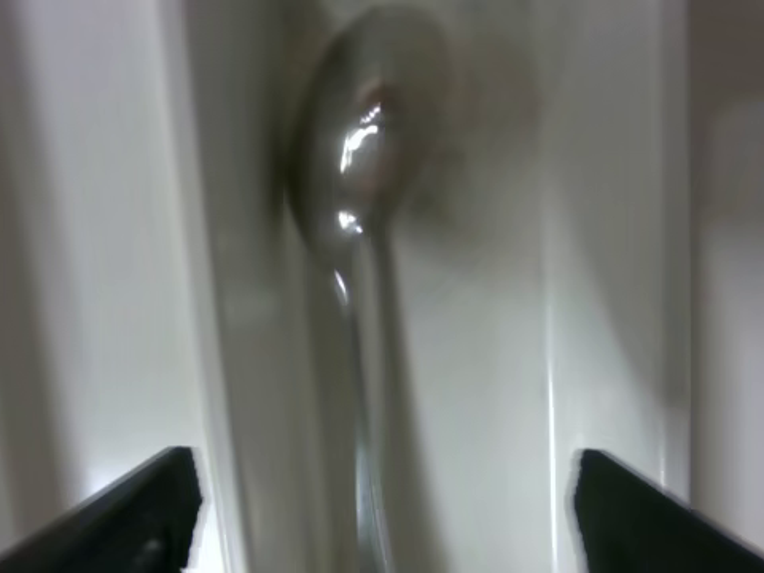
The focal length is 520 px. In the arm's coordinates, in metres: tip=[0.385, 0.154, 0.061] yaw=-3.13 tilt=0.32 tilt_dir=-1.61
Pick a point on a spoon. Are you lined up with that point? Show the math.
Spoon: pixel (365, 137)
Where the gripper would land: (378, 369)
Error right in the image ≈ -0.004 m
Error up in the image ≈ 0.072 m
Image right, in the arm's axes = (cos(yaw), sin(yaw)) = (cos(-3.13), sin(-3.13)) = (-1.000, -0.012)
Image up, in the arm's axes = (-sin(yaw), cos(yaw)) = (0.012, -1.000)
Move = error right × image right + error up × image up = -0.004 × (-1.000, -0.012) + 0.072 × (0.012, -1.000) = (0.005, -0.072) m
Goal = tip + move = (0.385, 0.154) + (0.005, -0.072) = (0.390, 0.082) m
Distance to move = √(0.005² + (-0.072)²) = 0.072 m
Lined up (within 0.02 m)? 0.072 ≥ 0.02, so no
